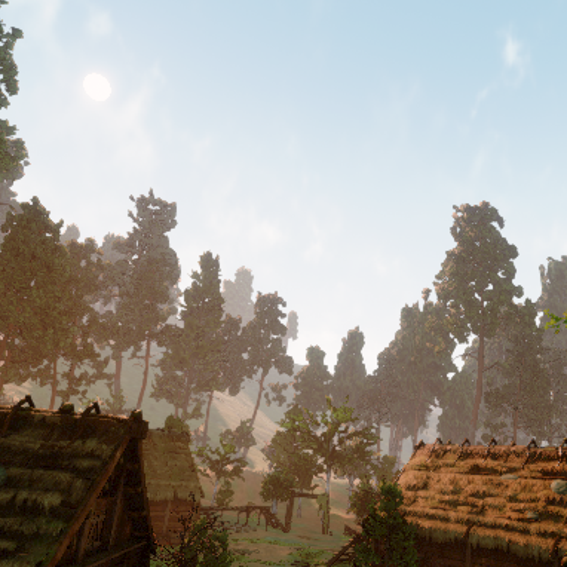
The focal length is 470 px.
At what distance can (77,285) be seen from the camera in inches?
2557

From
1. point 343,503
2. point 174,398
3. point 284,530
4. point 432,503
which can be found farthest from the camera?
point 174,398

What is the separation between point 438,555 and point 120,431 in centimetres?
1576

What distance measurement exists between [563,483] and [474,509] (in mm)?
4211

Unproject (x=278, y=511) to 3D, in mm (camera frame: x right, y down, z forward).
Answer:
(-625, 30324, 59867)

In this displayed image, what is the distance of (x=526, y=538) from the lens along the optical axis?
1717 centimetres

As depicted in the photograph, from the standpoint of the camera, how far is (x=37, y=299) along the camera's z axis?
2217 inches

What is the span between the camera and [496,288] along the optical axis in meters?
74.2

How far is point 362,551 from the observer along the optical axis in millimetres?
19866

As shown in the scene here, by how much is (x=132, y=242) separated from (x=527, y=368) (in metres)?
67.7

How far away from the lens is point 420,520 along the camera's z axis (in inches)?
846

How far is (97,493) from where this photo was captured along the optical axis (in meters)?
13.0

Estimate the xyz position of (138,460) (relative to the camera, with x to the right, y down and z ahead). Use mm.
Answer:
(-4657, 5925, 15805)

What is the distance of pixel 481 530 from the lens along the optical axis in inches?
741

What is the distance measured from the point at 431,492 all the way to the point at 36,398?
79.2m

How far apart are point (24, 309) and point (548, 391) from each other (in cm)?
7242

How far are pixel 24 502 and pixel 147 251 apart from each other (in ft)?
249

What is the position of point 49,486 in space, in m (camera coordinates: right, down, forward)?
(-6.00, 5.39, 12.82)

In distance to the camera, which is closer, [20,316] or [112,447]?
[112,447]

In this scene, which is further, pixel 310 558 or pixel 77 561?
pixel 310 558

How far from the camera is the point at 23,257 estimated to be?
5814cm

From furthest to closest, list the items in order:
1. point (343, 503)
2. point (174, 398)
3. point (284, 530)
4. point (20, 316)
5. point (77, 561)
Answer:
1. point (174, 398)
2. point (343, 503)
3. point (20, 316)
4. point (284, 530)
5. point (77, 561)

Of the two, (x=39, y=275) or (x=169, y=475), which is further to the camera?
(x=39, y=275)
